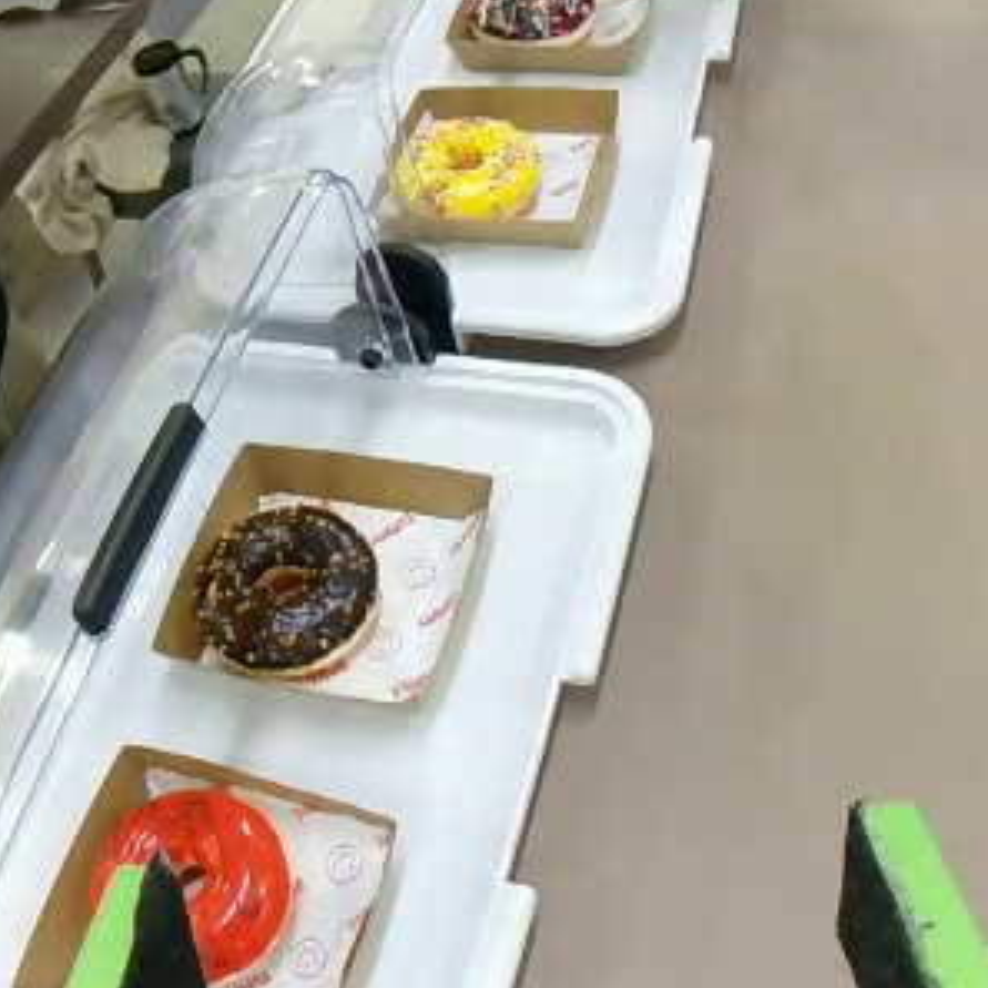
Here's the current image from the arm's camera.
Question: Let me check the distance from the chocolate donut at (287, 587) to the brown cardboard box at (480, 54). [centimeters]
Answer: 45.3

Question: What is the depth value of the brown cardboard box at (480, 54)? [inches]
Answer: 32.7

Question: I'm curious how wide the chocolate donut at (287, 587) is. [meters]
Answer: 0.089

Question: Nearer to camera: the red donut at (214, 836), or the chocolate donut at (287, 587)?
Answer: red donut

